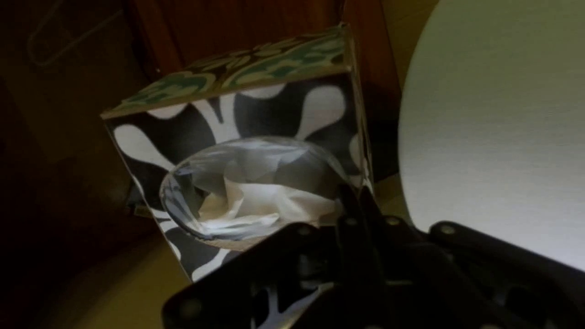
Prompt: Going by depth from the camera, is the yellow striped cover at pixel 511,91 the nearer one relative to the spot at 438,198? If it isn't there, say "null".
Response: null

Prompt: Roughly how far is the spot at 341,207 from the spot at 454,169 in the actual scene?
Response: 11.0 cm.

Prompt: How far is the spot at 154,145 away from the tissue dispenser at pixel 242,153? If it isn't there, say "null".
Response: 4.3 cm.

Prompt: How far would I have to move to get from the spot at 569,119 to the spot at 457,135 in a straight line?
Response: 5.5 cm.

